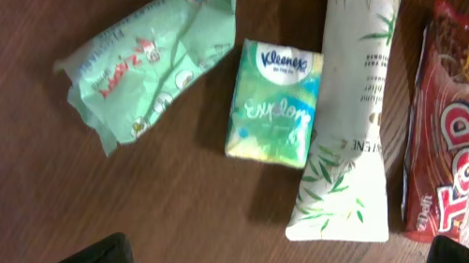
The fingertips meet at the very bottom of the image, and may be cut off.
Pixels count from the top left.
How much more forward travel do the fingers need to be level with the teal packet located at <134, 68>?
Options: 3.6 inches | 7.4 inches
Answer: 3.6 inches
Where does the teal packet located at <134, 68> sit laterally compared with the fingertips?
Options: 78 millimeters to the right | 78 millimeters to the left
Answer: 78 millimeters to the left
